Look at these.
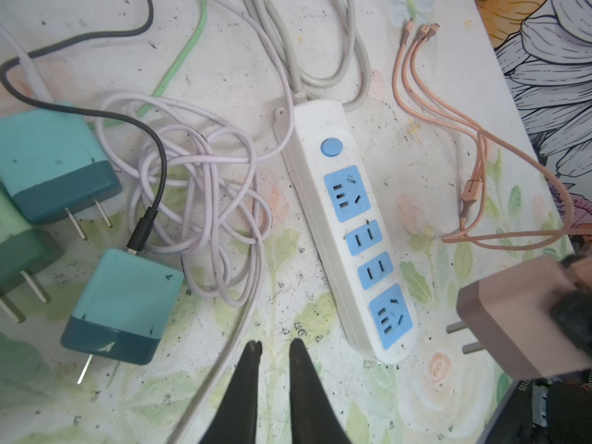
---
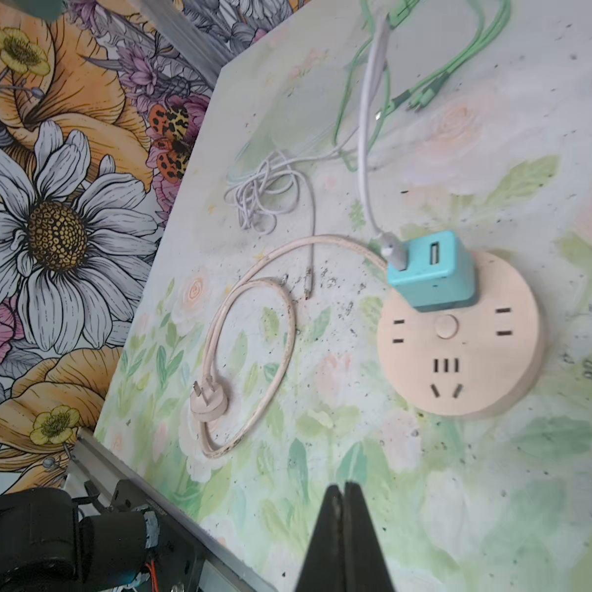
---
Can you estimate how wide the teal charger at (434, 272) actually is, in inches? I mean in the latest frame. 2.0 inches
